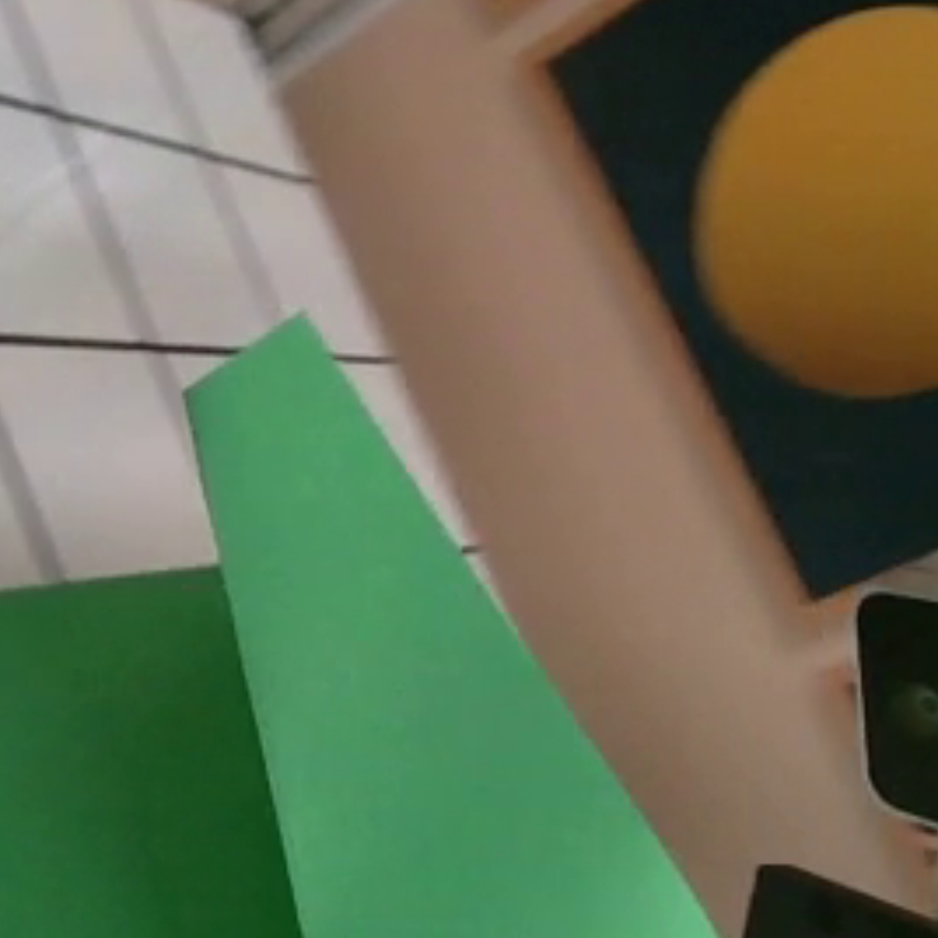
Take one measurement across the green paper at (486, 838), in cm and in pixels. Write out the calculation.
Real size ≈ 4.2 cm
Endpoints: (290, 883), (632, 806)
Apparent size = √((632 - 290)² + (883 - 806)²) = 351 px
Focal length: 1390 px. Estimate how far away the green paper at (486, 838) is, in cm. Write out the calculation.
Distance = focal length · real size / apparent size = 1390 · 4.2 / 351 = 16.6 cm
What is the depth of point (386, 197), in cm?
76.2
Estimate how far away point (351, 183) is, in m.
0.772
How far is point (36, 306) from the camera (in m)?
0.463
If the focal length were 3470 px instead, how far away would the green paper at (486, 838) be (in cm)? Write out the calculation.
Distance = focal length · real size / apparent size = 3470 · 4.2 / 351 = 41.5 cm
